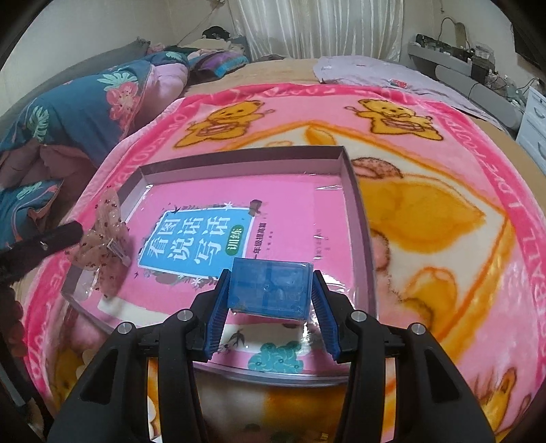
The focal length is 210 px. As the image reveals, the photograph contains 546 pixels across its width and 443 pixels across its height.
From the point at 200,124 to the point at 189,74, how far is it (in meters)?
0.797

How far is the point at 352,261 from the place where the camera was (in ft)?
0.542

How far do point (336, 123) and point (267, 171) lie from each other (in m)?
0.191

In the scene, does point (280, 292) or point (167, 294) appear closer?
point (280, 292)

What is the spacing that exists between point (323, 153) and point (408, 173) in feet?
0.406

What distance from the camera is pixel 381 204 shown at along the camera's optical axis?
20.4 centimetres

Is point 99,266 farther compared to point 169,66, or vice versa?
point 169,66

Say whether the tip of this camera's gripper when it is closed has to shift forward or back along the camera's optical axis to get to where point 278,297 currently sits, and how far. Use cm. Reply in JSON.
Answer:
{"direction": "back", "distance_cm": 3.2}

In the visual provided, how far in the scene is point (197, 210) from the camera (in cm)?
23.6

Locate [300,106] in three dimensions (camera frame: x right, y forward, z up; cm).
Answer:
(6.6, 41.4, 26.3)

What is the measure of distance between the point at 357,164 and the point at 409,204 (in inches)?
3.54

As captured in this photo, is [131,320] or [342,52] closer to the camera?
[131,320]

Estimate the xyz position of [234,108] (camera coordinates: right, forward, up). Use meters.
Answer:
(-0.091, 0.461, 0.288)

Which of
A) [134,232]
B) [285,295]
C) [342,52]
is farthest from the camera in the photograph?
[342,52]

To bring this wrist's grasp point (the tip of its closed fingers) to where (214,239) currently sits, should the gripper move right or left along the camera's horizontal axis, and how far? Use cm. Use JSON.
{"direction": "left", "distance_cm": 5.6}

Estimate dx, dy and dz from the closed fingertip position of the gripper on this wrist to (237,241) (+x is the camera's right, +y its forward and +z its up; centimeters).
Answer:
(-3.2, 6.6, 2.0)

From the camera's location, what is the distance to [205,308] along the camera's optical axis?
80mm

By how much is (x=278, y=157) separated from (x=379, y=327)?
0.217 metres

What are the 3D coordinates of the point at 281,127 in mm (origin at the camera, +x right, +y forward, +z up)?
(19, 349, 172)

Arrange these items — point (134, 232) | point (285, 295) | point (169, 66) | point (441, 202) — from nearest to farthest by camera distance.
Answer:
point (285, 295) < point (441, 202) < point (134, 232) < point (169, 66)

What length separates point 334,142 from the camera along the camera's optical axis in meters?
0.296

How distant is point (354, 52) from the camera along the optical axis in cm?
171.5

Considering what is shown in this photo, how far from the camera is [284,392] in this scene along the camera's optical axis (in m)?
0.108

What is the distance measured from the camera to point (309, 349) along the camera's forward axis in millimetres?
126

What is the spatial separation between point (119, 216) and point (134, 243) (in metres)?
0.054

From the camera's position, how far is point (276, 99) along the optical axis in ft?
1.530

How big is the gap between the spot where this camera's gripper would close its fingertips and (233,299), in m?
0.036
